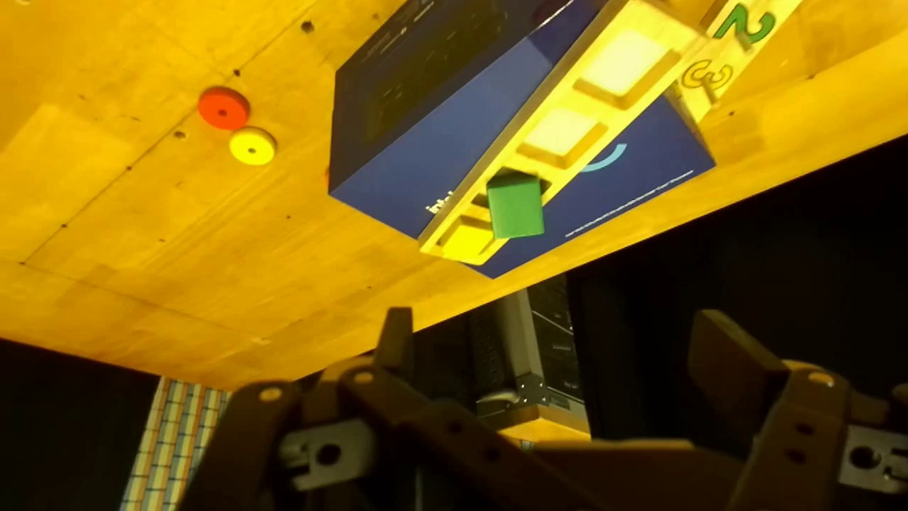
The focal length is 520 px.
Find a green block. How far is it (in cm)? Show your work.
Location: (516, 206)
Endpoints: (514, 171), (516, 238)
Size in the image = √((516 − 514)² + (238 − 171)²) = 67 px
Real size ≈ 4.1 cm
Depth = focal length × real size ÷ size in the image = 520 × 4.1 ÷ 67 = 31.8 cm
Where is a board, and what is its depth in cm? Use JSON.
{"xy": [560, 134], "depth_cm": 29.6}
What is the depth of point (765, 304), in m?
0.605
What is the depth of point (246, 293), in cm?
67.3
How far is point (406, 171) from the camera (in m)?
0.324
